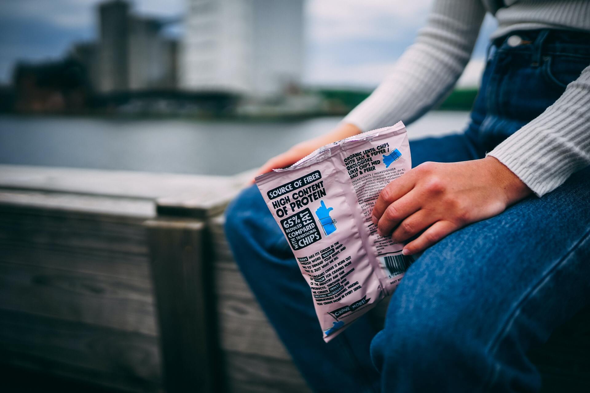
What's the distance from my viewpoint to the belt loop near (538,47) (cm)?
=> The camera is 53.9 centimeters from the belt loop near (538,47).
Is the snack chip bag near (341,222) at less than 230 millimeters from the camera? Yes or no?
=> no
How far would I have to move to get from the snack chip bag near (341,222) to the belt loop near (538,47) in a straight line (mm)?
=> The distance is about 322 millimeters.
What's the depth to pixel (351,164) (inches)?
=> Looks like 18.5 inches.
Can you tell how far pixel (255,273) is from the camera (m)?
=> Estimated at 0.619 meters.
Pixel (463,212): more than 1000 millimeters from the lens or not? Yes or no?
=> no
